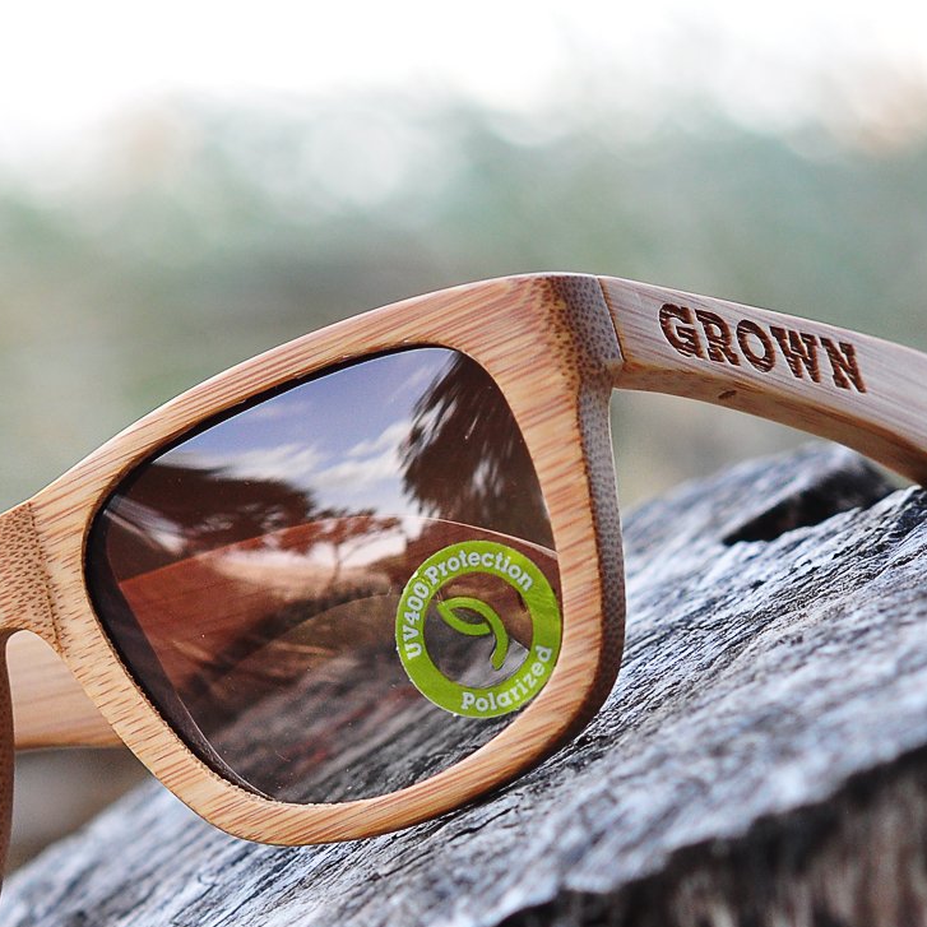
- What distance is the wooden sunglasses frame from the camera at? Answer in a sentence.
- The camera depth at the wooden sunglasses frame is 23.7 cm.
- What distance is the sunglasses lens near (335, 579) from the camera at? Answer in a sentence.
- The camera depth at the sunglasses lens near (335, 579) is 22.8 cm.
- What distance is the sunglasses temple arm near (835, 385) from the camera at? Answer in a sentence.
- The camera depth at the sunglasses temple arm near (835, 385) is 22.6 cm.
- What distance is the green circular sticker from the camera at? Answer in a sentence.
- The camera depth at the green circular sticker is 21.8 cm.
- gripper aperture needed for the sunglasses lens near (335, 579)? Answer in a sentence.
- To fit around the sunglasses lens near (335, 579), the fingers should spread 4.9 cm.
- Not the pixel distance, the real one: how far is the green circular sticker near (481, 617) from the sunglasses temple arm near (835, 385)? Answer in a sentence.
- Between the green circular sticker near (481, 617) and the sunglasses temple arm near (835, 385), the distance is 4.7 cm.
- Judging by the image, how wide do you think the green circular sticker is? Tell me briefly.
- The green circular sticker measures 1.8 cm across.
